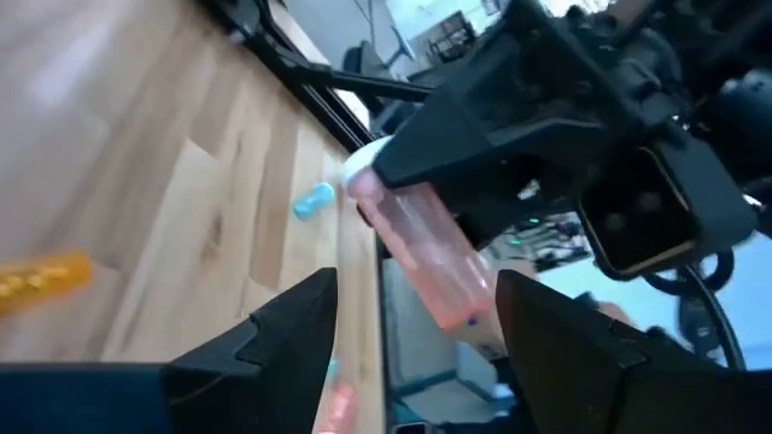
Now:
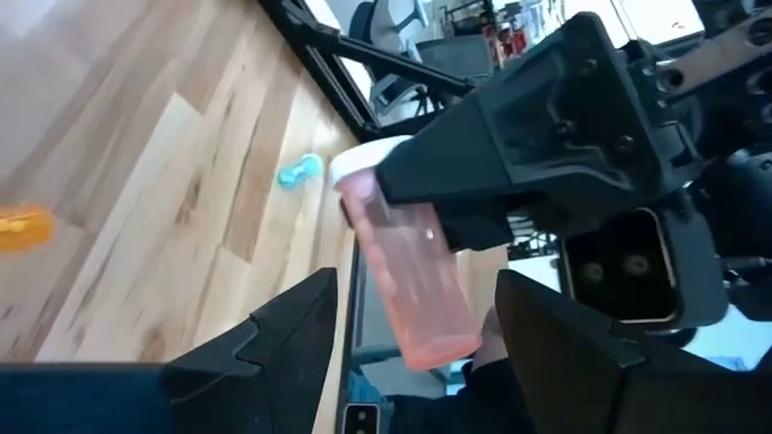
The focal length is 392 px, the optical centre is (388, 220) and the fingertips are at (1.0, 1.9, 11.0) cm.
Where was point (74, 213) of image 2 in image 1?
[109, 257]
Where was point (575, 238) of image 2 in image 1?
[587, 194]
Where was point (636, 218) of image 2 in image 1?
[634, 159]
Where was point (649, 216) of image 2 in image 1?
[646, 153]
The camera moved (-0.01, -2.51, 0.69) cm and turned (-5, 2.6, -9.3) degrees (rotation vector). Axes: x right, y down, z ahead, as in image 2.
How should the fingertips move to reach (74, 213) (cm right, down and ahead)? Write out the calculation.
Same point in image 1: (109, 257)
Lens distortion: small
Without the rotation = (109, 257) rotated by (5, -2.6, 9.3) degrees = (82, 175)
Shift in y = 175 - 213 = -38 px
Pixels from centre = 175 - 220 = -45 px
Depth = (focal length * move down - pixels from centre * move ahead) / shift = (392 * (-2.51) - (-45) * 0.69) / (-38) = (-983.92 - (-31.05)) / (-38) = -952.87 / (-38) = 25.1 cm
Right of the camera ~ -20.4 cm
Down from the camera ~ -0.4 cm
Offset = (right, down, depth) - fingertips = (-20.4, -0.4, 25.1) - (1.0, 1.9, 11.0) = (-21.4, -2.3, 14.1) cm
Between the fingers? no
